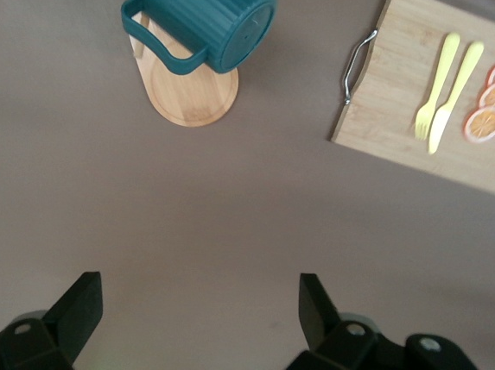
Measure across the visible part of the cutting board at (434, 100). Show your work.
Real size: about 24.0 cm
Endpoints: (413, 166), (465, 11)
Size in pixels = sqrt((465 - 413)^2 + (166 - 11)^2) = 163 px
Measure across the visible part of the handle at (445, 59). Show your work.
Real size: about 10.3 cm
Endpoints: (431, 102), (455, 33)
Size in pixels = sqrt((455 - 431)^2 + (102 - 33)^2) = 73 px
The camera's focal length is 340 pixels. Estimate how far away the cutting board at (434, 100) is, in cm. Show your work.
Distance = focal length * real size / size in pixels = 340 * 24.0 / 163 = 50.1 cm
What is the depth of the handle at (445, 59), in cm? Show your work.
Distance = focal length * real size / size in pixels = 340 * 10.3 / 73 = 48.0 cm
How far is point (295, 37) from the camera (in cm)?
49.8
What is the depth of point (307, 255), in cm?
59.5
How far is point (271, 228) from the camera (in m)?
0.58
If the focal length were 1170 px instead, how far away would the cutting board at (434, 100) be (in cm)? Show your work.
Distance = focal length * real size / size in pixels = 1170 * 24.0 / 163 = 172.3 cm
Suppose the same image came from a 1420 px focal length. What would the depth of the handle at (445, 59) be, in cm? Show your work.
Distance = focal length * real size / size in pixels = 1420 * 10.3 / 73 = 200.4 cm
